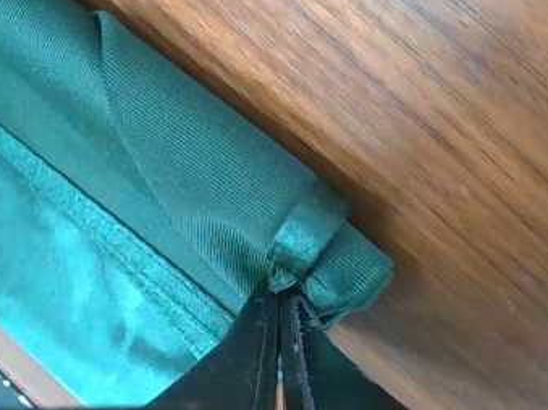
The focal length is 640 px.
Estimate how far the spot at pixel 89,97 lies from the spot at pixel 438,186 in the physical scene.
Answer:
78 mm
At what distance from the camera does the spot at pixel 89,97 appear?
Answer:
141 mm
Estimate the extra distance from the camera to the spot at pixel 201,313 compared with the spot at pixel 374,46.
Answer:
63 mm
distance camera the spot at pixel 438,186
Answer:
112 mm
The spot at pixel 388,338 or the spot at pixel 337,376, farther from camera?
Answer:
the spot at pixel 388,338
Determine whether the spot at pixel 201,28 is positioned at a distance of less than 200 mm from the camera.
Answer:
yes
